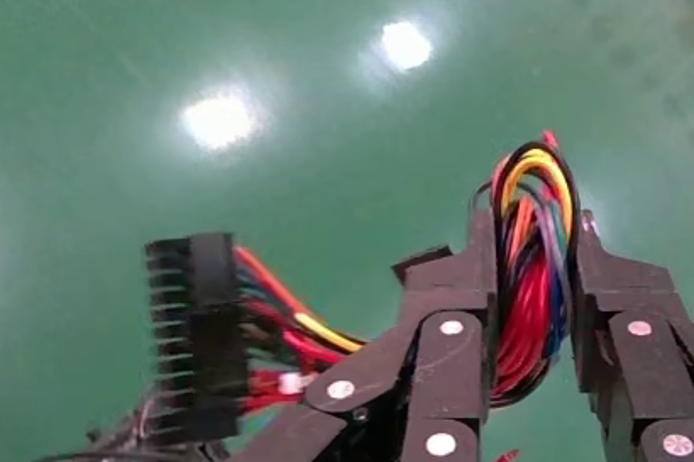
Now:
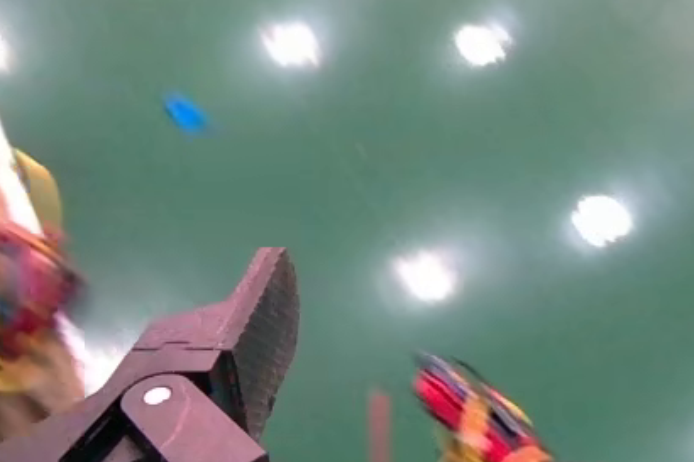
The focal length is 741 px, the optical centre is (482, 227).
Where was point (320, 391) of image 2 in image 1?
[75, 254]
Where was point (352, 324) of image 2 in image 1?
[104, 178]
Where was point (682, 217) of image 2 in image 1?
[464, 37]
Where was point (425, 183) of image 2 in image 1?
[173, 16]
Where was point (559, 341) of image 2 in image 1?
[342, 172]
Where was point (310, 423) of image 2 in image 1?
[67, 289]
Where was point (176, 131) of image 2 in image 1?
out of view
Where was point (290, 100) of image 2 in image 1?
out of view
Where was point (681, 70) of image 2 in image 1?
out of view
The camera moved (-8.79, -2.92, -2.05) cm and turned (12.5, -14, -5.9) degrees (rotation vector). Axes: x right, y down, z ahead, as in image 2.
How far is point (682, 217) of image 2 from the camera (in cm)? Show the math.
Match in image 1: (464, 37)
Lens distortion: small
Without the rotation = (464, 37) rotated by (-12.5, 14, 5.9) degrees = (657, 209)
Parallax in x = 657 - 682 = -25 px
Pixels from centre = 657 - 482 = 175 px
Depth = (focal length * move right - pixels from centre * move ahead) / parallax = (741 * (-8.79) - 175 * (-2.05)) / (-25) = (-6513.39 - (-358.75)) / (-25) = -6154.64 / (-25) = 246.2 cm
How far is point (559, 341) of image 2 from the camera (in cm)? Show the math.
Match in image 1: (342, 172)
Lens distortion: small
Without the rotation = (342, 172) rotated by (-12.5, 14, 5.9) degrees = (523, 330)
Parallax in x = 523 - 559 = -36 px
Pixels from centre = 523 - 482 = 41 px
Depth = (focal length * move right - pixels from centre * move ahead) / parallax = (741 * (-8.79) - 41 * (-2.05)) / (-36) = (-6513.39 - (-84.05)) / (-36) = -6429.34 / (-36) = 178.6 cm
